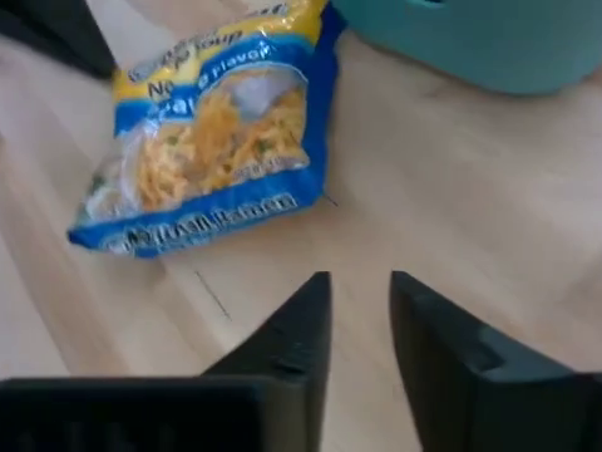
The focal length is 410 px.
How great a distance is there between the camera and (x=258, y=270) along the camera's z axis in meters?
0.194

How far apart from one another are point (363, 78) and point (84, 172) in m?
0.188

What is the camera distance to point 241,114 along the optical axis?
17.5 centimetres

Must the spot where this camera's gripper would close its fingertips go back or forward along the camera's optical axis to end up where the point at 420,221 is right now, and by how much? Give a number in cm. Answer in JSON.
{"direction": "forward", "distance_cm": 5.8}

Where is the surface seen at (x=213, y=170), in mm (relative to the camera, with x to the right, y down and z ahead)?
(-37, -24, 177)

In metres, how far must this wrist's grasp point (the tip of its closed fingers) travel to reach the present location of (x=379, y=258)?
0.064

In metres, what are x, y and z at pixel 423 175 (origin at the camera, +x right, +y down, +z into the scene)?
(0.052, -0.022, 0.171)

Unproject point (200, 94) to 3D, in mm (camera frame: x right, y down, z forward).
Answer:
(-46, -60, 190)

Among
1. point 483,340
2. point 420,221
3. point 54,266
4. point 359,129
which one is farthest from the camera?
point 54,266

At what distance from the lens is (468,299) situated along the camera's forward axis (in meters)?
0.150

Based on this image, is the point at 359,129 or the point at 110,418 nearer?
the point at 110,418

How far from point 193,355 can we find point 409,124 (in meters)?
0.147

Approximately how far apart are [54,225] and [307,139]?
0.191 metres

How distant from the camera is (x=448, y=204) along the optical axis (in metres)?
0.163

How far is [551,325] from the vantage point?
0.447 feet

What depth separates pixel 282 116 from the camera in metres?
0.170

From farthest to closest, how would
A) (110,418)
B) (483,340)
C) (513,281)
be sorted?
(513,281), (483,340), (110,418)

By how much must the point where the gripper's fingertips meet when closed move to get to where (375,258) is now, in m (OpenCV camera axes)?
(0.013, -0.004, 0.063)

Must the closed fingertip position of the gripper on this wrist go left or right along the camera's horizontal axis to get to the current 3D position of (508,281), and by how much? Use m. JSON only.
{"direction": "right", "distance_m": 0.058}

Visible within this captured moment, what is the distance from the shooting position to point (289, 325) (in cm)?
7.4

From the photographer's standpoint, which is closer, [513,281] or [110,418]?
[110,418]

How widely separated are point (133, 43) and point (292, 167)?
0.643 ft

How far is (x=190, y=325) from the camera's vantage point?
20.4cm

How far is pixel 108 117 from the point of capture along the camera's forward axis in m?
0.277

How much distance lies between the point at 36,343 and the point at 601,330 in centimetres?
28.2

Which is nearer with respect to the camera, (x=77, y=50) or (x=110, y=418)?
(x=110, y=418)
